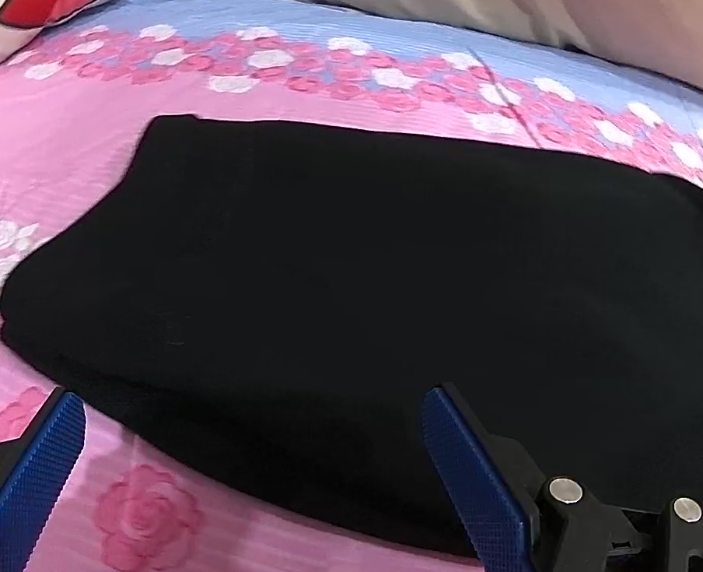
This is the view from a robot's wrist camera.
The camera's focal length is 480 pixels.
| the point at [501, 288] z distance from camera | 20.2 cm |
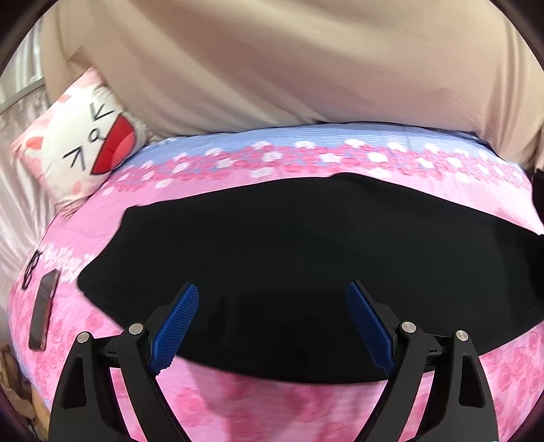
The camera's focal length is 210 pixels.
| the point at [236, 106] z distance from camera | 40.4 cm |
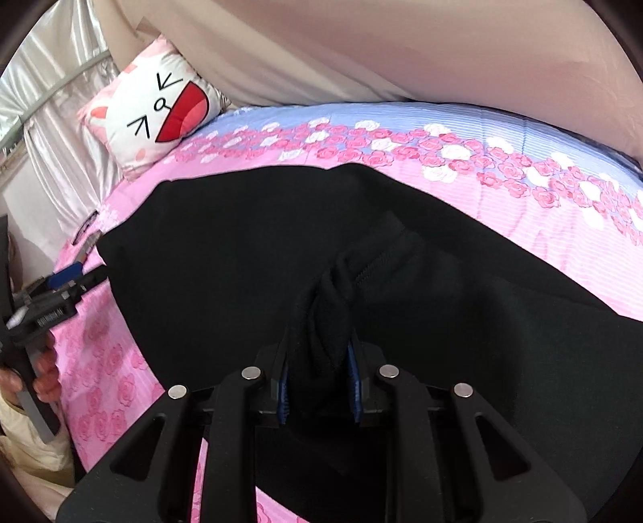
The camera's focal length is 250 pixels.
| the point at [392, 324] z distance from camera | 13.0 cm |
